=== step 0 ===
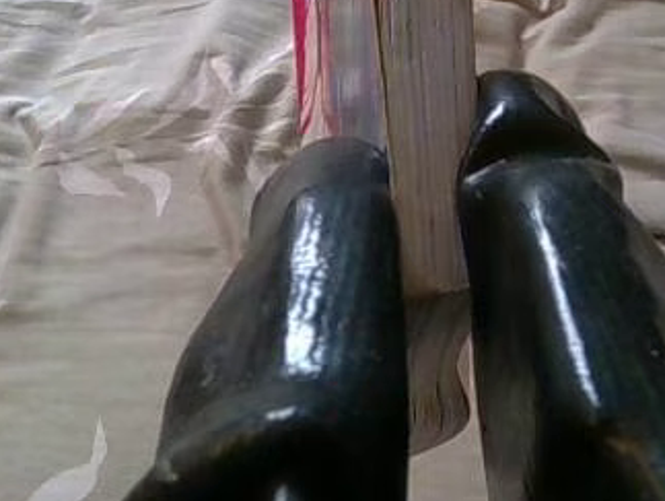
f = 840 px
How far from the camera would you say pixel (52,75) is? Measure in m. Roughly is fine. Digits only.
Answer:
0.37
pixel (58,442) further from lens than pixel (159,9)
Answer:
No
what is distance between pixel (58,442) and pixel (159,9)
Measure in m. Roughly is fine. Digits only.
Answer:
0.21
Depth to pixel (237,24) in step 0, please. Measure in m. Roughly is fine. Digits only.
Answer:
0.37
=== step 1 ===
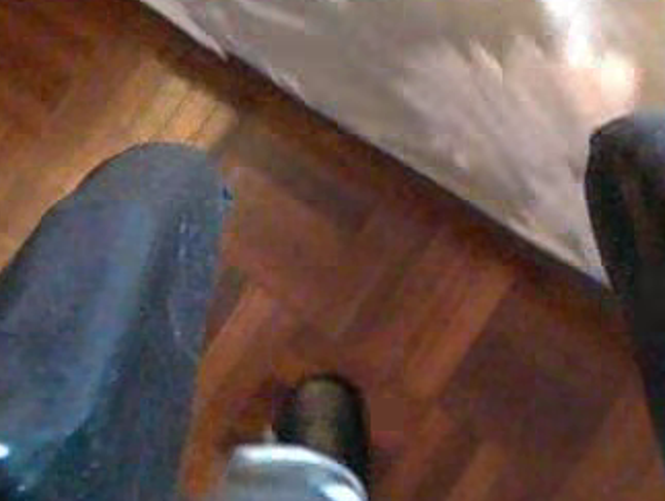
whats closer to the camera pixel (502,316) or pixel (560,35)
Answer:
pixel (560,35)
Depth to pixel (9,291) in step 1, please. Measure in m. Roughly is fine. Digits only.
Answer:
0.07
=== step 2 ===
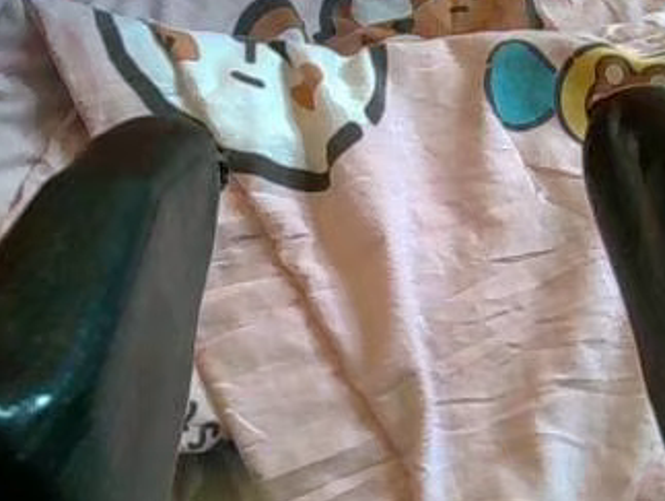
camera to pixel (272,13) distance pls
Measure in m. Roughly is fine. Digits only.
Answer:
0.35
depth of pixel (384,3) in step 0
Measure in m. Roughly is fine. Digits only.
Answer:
0.08
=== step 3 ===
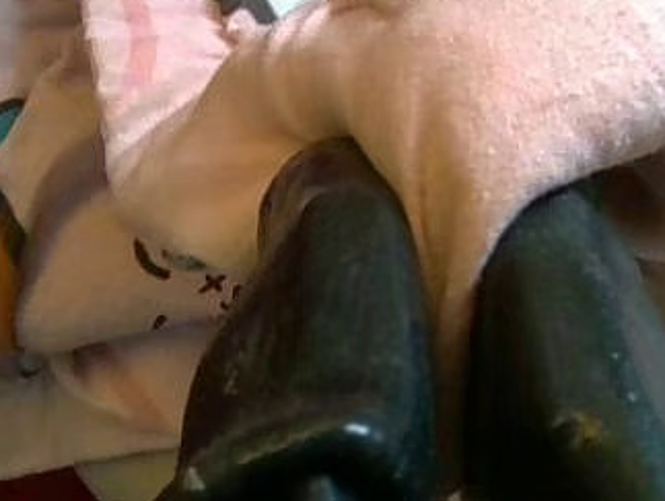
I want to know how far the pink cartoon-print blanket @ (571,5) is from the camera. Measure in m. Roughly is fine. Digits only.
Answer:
0.07
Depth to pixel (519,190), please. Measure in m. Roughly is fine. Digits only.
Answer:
0.06
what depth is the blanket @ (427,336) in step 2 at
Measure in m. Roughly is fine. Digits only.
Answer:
0.26
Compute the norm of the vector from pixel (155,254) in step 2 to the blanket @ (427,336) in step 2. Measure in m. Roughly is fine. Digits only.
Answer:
0.19
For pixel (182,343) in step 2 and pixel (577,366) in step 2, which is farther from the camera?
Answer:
pixel (577,366) in step 2
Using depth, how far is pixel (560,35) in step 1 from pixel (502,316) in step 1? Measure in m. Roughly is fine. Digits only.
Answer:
0.46
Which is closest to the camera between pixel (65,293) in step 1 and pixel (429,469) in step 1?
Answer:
pixel (65,293) in step 1
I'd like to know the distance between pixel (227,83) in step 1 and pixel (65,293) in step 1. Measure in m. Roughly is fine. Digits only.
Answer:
0.62
